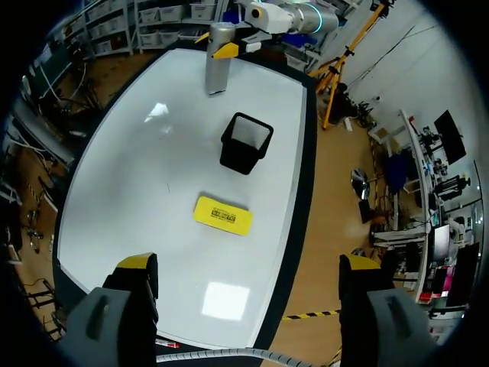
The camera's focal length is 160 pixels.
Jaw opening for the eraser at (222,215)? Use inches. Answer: Approximately 1.9 inches.
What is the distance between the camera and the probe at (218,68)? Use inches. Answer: Roughly 10.5 inches from the viewpoint.
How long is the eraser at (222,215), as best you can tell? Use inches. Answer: About 4.4 inches.
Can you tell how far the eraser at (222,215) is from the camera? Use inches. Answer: It's 11.6 inches away.
